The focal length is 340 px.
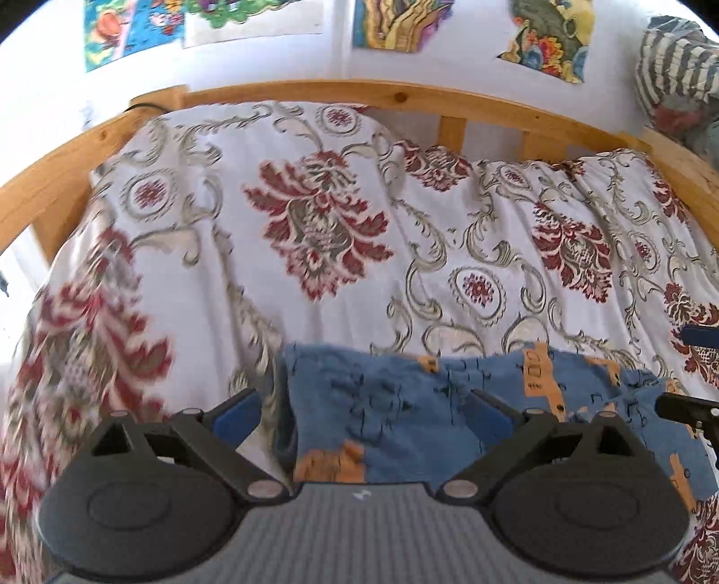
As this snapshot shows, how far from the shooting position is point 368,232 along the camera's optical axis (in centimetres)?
36.2

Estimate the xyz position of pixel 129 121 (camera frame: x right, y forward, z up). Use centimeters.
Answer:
(-35.3, 35.0, 29.0)

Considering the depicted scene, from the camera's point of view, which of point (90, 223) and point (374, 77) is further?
point (374, 77)

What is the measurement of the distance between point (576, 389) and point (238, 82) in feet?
2.310

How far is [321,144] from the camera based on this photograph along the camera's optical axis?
0.383 m

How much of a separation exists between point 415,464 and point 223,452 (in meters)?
0.181

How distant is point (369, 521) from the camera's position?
0.051m

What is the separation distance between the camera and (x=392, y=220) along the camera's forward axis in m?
0.379

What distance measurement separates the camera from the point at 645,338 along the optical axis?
33.4 cm

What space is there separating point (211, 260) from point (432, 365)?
0.650ft

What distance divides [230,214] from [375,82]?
1.274 feet

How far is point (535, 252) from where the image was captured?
15.85 inches

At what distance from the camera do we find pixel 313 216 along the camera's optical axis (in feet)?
1.100

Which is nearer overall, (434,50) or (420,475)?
(420,475)

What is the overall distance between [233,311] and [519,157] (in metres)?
0.652

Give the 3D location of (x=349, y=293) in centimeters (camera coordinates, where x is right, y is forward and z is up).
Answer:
(-1.3, 32.2, 1.9)

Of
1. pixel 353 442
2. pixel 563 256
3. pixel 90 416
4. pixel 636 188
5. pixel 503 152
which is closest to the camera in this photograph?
pixel 90 416

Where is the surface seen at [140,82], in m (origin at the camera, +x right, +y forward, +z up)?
(-0.437, 0.427, 0.452)

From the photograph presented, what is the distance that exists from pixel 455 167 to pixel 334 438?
47.7 cm

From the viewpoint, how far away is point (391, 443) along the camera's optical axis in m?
0.218

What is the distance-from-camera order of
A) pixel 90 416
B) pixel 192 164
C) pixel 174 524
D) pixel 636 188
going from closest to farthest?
pixel 174 524 → pixel 90 416 → pixel 192 164 → pixel 636 188

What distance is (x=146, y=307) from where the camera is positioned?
0.197 m

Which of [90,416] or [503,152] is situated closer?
[90,416]
